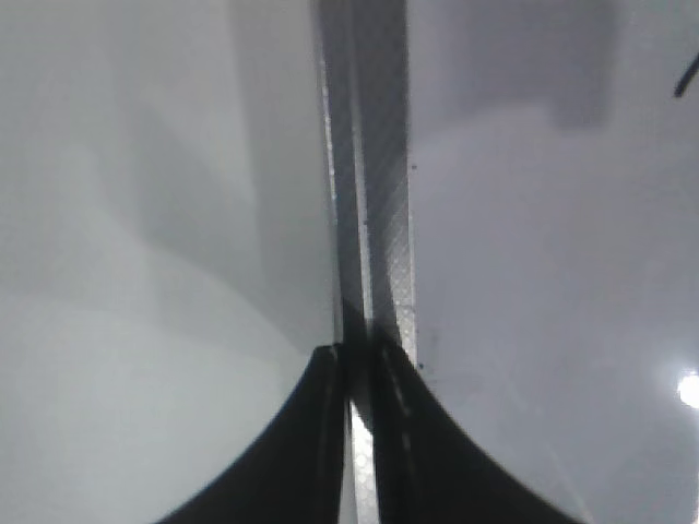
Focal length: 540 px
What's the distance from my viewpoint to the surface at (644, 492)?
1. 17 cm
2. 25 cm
1. 17 cm

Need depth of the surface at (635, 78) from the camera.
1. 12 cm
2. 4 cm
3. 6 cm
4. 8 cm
1. 12 cm

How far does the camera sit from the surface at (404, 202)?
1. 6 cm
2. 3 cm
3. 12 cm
3. 12 cm

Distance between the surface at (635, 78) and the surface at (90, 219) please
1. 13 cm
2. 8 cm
1. 13 cm

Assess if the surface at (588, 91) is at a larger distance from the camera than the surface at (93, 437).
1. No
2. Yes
1. No

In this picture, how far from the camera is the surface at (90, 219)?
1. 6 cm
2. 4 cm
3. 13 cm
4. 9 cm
3. 13 cm

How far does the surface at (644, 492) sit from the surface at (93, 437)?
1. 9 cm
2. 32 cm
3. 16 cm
3. 16 cm

